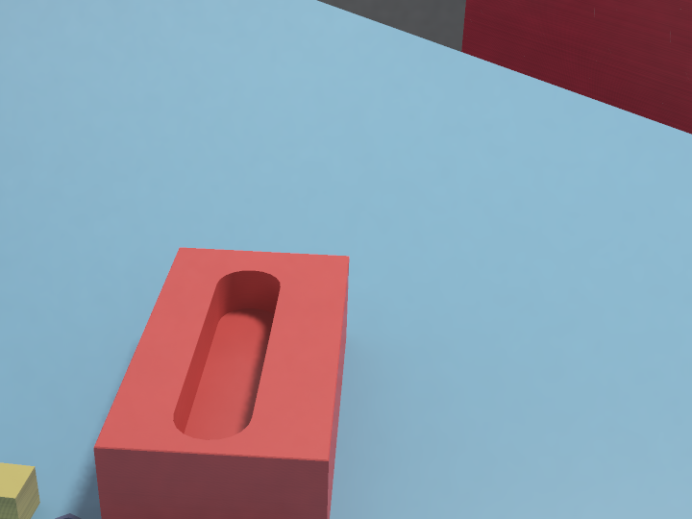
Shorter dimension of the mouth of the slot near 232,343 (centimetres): 3.7
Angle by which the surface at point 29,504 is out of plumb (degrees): 0
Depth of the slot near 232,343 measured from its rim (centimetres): 2.6
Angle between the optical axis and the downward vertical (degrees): 62
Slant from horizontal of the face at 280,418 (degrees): 0
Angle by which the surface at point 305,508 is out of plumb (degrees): 0
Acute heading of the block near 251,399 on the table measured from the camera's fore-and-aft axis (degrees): 2
